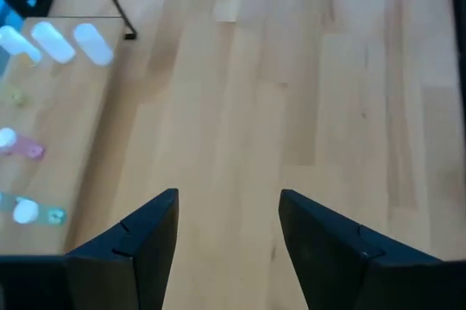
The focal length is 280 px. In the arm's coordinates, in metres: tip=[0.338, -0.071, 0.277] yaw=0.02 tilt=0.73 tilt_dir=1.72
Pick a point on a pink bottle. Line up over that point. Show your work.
Pink bottle: at (9, 142)
Spot straight below the gripper: (238, 249)
Error right in the picture ≈ -0.281 m
Error up in the picture ≈ 0.126 m
Picture right, in the arm's axes = (cos(yaw), sin(yaw)) = (cos(0.02), sin(0.02)) = (1.000, 0.020)
Picture up, in the arm's axes = (-sin(yaw), cos(yaw)) = (-0.020, 1.000)
Move = error right * picture right + error up * picture up = -0.281 * (1.000, 0.020) + 0.126 * (-0.020, 1.000) = (-0.284, 0.120) m
Goal = tip + move = (0.338, -0.071) + (-0.284, 0.120) = (0.054, 0.049) m
Distance to move = sqrt((-0.284)^2 + 0.120^2) = 0.308 m
Lined up before moving (within 0.02 m)? 0.308 >= 0.02, so no
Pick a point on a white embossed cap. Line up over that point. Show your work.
White embossed cap: at (27, 209)
Spot straight below the gripper: (238, 249)
Error right in the picture ≈ -0.239 m
Error up in the picture ≈ 0.040 m
Picture right, in the arm's axes = (cos(yaw), sin(yaw)) = (cos(0.02), sin(0.02)) = (1.000, 0.020)
Picture up, in the arm's axes = (-sin(yaw), cos(yaw)) = (-0.020, 1.000)
Move = error right * picture right + error up * picture up = -0.239 * (1.000, 0.020) + 0.040 * (-0.020, 1.000) = (-0.240, 0.035) m
Goal = tip + move = (0.338, -0.071) + (-0.240, 0.035) = (0.098, -0.036) m
Distance to move = sqrt((-0.240)^2 + 0.035^2) = 0.243 m
Lined up before moving (within 0.02 m)? 0.243 >= 0.02, so no
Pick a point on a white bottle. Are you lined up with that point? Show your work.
White bottle: at (50, 39)
Spot straight below the gripper: (238, 249)
Error right in the picture ≈ -0.260 m
Error up in the picture ≈ 0.293 m
Picture right, in the arm's axes = (cos(yaw), sin(yaw)) = (cos(0.02), sin(0.02)) = (1.000, 0.020)
Picture up, in the arm's axes = (-sin(yaw), cos(yaw)) = (-0.020, 1.000)
Move = error right * picture right + error up * picture up = -0.260 * (1.000, 0.020) + 0.293 * (-0.020, 1.000) = (-0.266, 0.288) m
Goal = tip + move = (0.338, -0.071) + (-0.266, 0.288) = (0.072, 0.217) m
Distance to move = sqrt((-0.266)^2 + 0.288^2) = 0.392 m
Lined up (within 0.02 m)? 0.392 >= 0.02, so no
